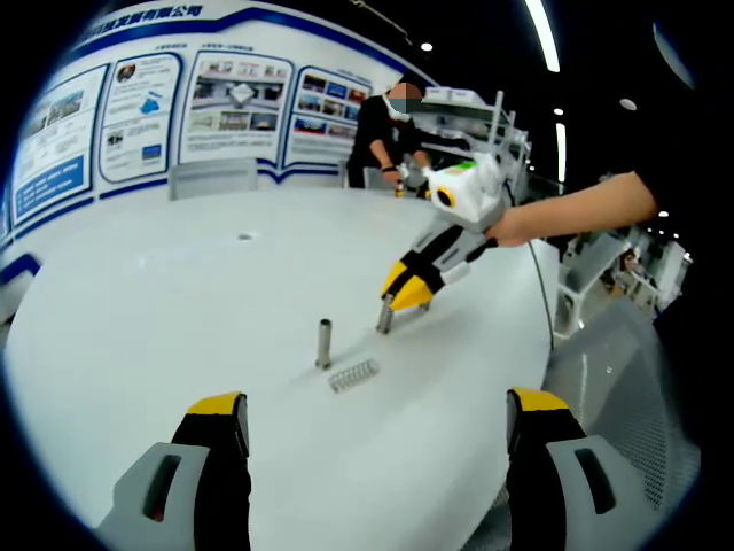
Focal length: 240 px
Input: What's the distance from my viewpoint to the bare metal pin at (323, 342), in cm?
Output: Depth: 21.7 centimeters.
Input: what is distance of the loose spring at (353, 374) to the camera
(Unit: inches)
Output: It's about 9.2 inches away.
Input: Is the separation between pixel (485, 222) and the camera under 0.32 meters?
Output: yes
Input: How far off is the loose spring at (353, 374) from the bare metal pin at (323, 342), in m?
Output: About 0.049 meters, straight-line.
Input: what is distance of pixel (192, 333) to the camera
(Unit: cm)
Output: Close to 22.4 centimeters.
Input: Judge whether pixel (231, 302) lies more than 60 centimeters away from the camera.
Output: no
